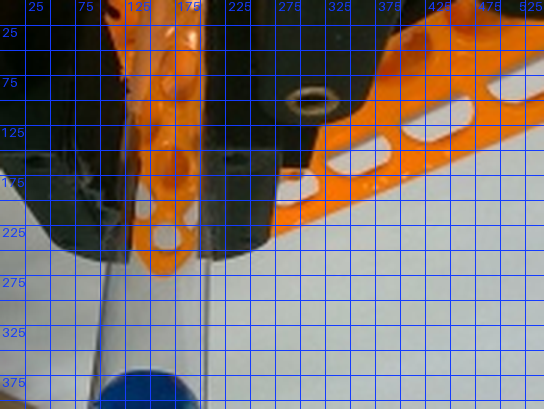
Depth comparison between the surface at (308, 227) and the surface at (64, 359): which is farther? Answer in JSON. {"answer": "surface at (64, 359)"}
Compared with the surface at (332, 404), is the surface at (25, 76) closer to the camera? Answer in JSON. {"answer": true}
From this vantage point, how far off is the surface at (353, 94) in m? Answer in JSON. {"answer_m": 0.071}
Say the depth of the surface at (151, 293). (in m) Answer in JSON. {"answer_m": 0.074}
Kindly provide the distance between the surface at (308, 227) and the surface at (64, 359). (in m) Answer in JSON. {"answer_m": 0.179}
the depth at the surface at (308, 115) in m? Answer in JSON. {"answer_m": 0.074}
